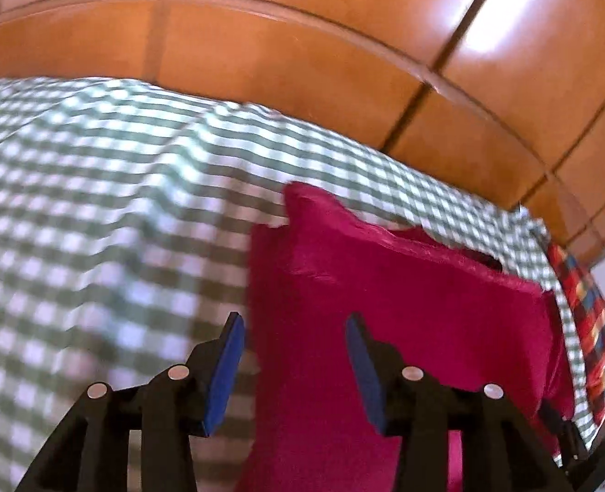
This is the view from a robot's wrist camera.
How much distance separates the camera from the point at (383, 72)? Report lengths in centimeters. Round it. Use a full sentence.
Looking through the camera, the point at (383, 72) is about 34 cm away.
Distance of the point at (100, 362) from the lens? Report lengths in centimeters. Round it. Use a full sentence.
Seen from the camera, the point at (100, 362) lies at a depth of 12 cm.
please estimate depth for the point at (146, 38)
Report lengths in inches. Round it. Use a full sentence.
The z-distance from the camera to the point at (146, 38) is 11 in.
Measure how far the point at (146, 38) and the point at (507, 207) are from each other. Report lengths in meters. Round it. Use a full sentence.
The vector from the point at (146, 38) to the point at (507, 207) has a length of 0.78 m.
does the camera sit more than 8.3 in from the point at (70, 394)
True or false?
false
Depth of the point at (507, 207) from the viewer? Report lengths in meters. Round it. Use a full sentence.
Along the camera's viewing axis, the point at (507, 207) is 0.54 m out.
